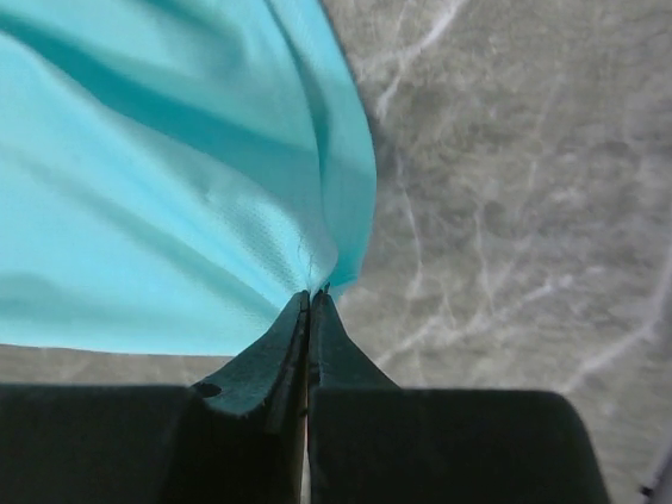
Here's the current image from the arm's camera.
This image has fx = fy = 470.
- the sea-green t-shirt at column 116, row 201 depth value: 26.0 cm.
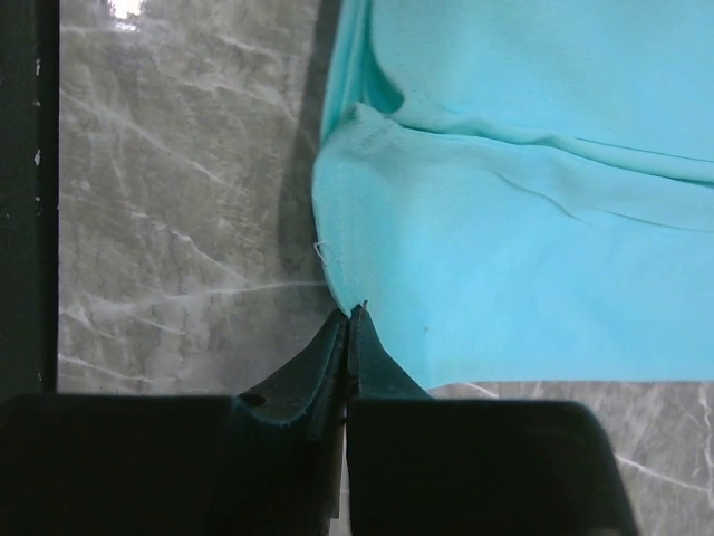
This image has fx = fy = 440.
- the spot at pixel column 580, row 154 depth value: 18.7 cm.
